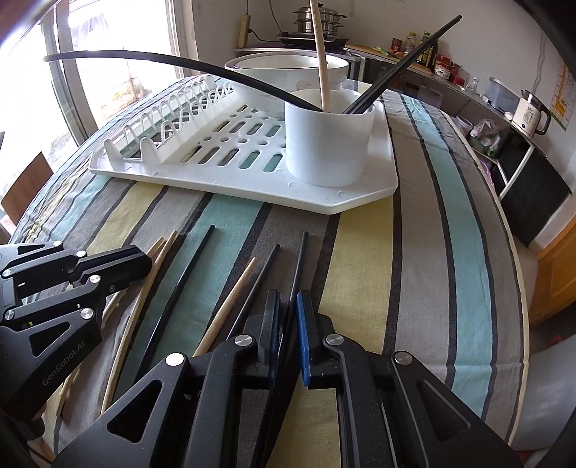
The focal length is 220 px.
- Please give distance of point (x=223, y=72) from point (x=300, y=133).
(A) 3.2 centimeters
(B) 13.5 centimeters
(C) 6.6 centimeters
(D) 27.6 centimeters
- C
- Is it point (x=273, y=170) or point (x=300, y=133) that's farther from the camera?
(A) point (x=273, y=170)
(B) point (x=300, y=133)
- A
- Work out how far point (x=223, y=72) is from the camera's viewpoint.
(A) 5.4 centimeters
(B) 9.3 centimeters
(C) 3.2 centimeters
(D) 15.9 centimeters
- B
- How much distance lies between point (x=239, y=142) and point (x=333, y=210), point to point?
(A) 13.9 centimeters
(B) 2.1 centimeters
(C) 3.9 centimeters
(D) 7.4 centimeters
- A
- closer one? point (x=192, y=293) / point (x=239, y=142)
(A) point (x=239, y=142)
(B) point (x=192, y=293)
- B
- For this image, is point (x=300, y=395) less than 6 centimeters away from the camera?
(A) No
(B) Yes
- A
